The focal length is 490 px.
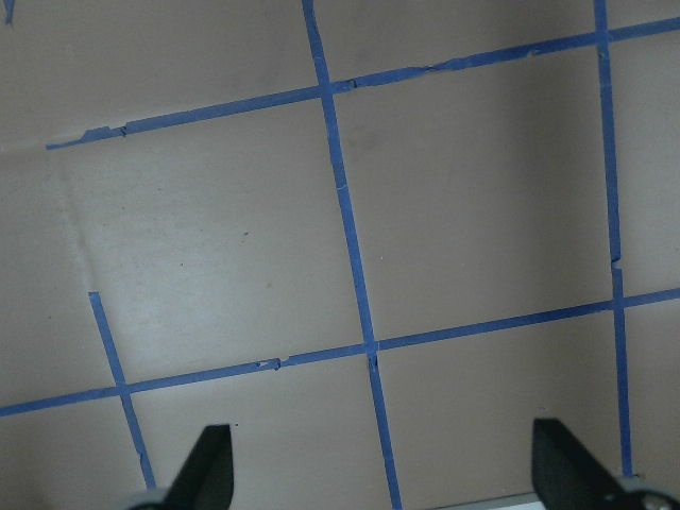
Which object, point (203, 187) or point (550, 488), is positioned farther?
point (203, 187)

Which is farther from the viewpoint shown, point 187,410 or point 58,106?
point 187,410

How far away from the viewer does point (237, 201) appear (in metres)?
0.442

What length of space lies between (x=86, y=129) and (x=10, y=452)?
13.27 inches

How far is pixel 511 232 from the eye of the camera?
451mm

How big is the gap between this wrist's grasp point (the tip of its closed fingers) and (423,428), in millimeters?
361

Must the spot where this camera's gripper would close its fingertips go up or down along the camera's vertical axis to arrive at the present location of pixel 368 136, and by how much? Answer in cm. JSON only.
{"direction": "up", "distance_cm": 16.1}

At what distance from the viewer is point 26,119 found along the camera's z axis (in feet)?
1.392

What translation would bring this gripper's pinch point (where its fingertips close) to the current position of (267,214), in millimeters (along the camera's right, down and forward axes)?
(-82, -94, 285)

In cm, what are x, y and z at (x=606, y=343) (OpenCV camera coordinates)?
(25.2, 8.9, 47.6)

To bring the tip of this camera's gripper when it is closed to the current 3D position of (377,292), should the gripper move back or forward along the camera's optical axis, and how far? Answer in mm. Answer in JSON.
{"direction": "forward", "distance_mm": 303}

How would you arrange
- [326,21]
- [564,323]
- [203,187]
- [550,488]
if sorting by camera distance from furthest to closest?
[564,323] > [203,187] > [326,21] > [550,488]

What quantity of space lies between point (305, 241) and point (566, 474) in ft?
1.141

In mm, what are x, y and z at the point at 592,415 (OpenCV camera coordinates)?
(248, 165, 494)

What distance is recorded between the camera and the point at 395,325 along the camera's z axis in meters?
0.470

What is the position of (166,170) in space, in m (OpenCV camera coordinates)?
(-0.160, -0.072, 0.435)

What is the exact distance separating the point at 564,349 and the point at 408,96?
0.930 feet

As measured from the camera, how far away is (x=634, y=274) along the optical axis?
0.461m

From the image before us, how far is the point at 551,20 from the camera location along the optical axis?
16.22 inches

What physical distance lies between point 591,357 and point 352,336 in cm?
23.5

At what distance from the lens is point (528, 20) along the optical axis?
1.351 feet

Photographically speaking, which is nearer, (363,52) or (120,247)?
(363,52)

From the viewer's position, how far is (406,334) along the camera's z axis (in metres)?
0.472

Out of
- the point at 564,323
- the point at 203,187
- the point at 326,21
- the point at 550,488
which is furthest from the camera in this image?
the point at 564,323

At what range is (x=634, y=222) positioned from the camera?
1.478 ft

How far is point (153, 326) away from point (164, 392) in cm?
6.9

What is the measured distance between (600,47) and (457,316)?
0.265m
